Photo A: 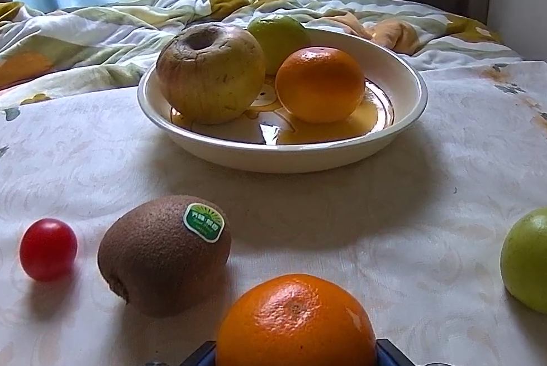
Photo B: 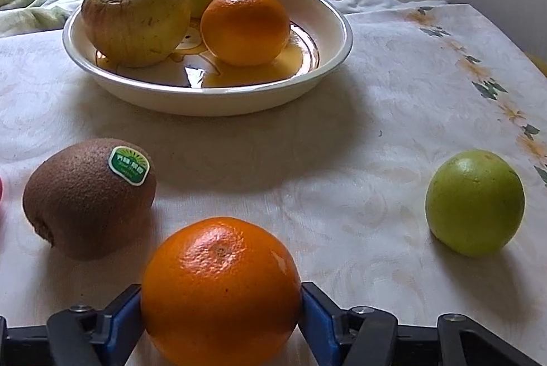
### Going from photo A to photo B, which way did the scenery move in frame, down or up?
Up

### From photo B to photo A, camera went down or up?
Up

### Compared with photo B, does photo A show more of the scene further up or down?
Up

